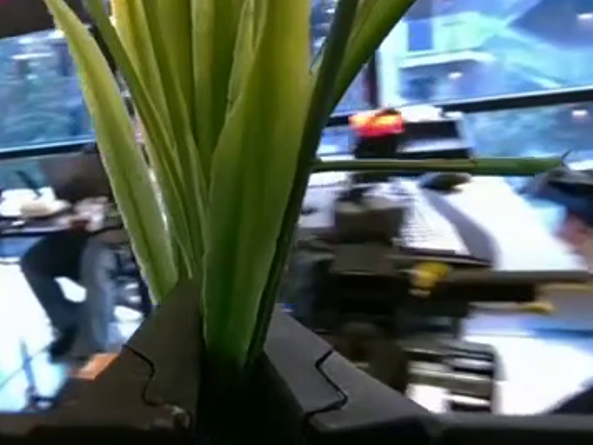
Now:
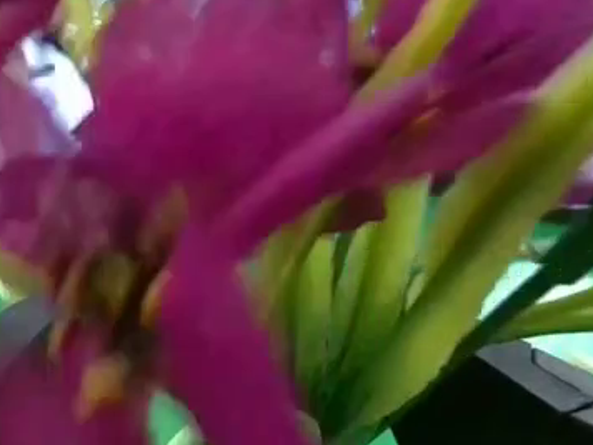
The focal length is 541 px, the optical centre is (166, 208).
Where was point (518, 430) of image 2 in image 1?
on the gripper
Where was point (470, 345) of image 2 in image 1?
on the gripper
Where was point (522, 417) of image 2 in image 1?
on the gripper
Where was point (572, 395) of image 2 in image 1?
on the gripper
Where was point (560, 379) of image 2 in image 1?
on the gripper
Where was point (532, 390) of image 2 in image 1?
on the gripper
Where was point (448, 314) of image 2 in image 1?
moved
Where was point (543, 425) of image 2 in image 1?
on the gripper
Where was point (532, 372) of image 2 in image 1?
on the gripper
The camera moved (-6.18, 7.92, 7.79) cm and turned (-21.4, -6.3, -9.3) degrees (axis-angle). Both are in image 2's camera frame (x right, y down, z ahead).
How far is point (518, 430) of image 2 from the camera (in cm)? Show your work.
In image 1: it moves with the camera, so can't triangulate
Depth by eye ≈ 6.7 cm
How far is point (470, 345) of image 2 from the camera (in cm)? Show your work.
In image 1: it moves with the camera, so can't triangulate
Depth by eye ≈ 7.6 cm
